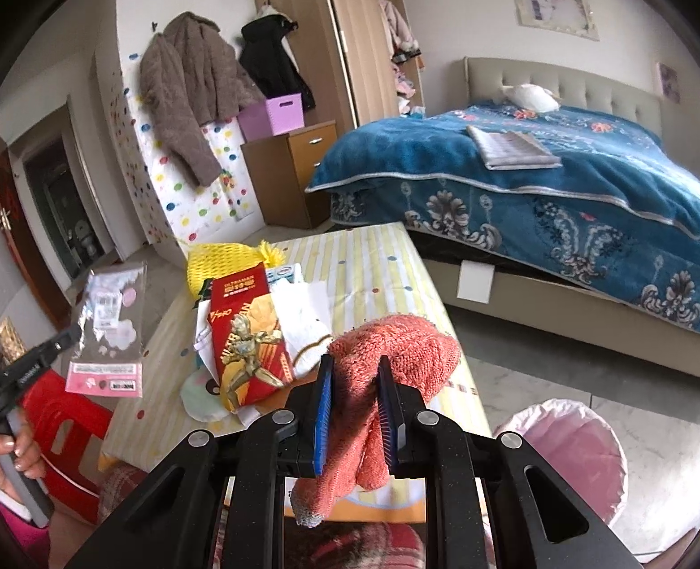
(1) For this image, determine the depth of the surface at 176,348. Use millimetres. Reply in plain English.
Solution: The surface at 176,348 is at a depth of 345 mm.
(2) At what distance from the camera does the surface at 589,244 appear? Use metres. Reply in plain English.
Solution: Seen from the camera, the surface at 589,244 lies at a depth of 0.373 m.
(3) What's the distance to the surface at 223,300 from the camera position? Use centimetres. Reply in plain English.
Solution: The surface at 223,300 sits 30.8 cm from the camera.
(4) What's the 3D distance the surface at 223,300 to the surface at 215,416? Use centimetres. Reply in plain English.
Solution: Between the surface at 223,300 and the surface at 215,416, the distance is 13.6 cm.
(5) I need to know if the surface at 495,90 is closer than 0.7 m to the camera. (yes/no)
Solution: no
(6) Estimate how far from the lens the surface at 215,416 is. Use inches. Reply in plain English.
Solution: The surface at 215,416 lies at roughly 9.5 in from the camera.
